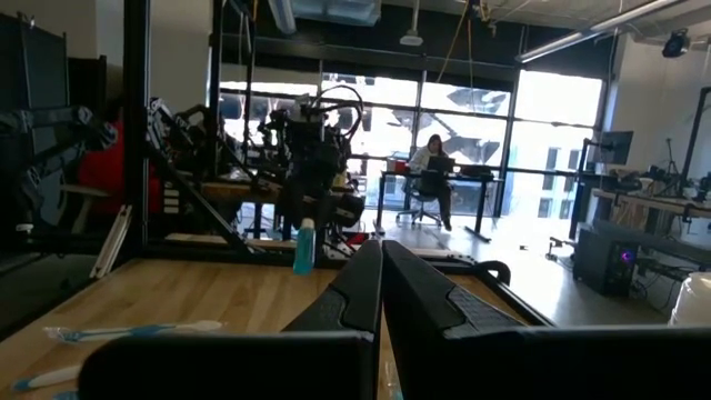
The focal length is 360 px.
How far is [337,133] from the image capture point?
60.3 centimetres

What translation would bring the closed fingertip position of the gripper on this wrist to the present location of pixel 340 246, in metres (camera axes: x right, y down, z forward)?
(-0.039, 0.093, 0.704)

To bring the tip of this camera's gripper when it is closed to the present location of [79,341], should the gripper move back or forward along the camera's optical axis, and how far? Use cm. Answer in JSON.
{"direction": "forward", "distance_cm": 32.0}

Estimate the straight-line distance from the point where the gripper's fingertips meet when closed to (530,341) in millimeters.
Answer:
73

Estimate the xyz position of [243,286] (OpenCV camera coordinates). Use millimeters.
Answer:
(-195, 160, 641)

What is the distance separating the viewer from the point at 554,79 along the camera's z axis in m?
4.531

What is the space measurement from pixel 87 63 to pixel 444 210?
394.8cm

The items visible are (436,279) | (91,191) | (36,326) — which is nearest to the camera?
(436,279)

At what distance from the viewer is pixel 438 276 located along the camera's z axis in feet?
0.260

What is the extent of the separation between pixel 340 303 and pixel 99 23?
14.349ft

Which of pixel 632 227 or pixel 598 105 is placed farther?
pixel 598 105

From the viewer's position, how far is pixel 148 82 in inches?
27.21

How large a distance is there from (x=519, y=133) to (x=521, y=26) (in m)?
1.313

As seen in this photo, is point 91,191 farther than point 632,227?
No

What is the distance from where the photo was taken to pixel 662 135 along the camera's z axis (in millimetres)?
4136

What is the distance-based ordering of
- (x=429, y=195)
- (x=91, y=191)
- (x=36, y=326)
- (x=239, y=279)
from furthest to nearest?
(x=429, y=195), (x=91, y=191), (x=239, y=279), (x=36, y=326)

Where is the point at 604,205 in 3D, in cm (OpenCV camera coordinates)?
(242.5, 8.4, 344.5)

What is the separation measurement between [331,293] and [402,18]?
481.5 centimetres

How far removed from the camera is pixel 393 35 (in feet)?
14.359

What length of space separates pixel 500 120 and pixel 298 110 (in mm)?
4559

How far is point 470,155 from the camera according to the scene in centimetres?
469.4

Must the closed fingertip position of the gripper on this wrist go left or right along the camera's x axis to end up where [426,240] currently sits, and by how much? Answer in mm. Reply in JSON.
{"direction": "right", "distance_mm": 756}

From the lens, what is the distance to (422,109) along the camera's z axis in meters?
4.592

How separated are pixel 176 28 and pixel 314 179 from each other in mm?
3562

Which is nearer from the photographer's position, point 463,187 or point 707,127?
point 707,127

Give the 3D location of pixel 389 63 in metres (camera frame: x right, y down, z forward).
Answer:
(0.447, -1.637, 4.458)

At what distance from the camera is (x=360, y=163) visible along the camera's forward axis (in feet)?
14.875
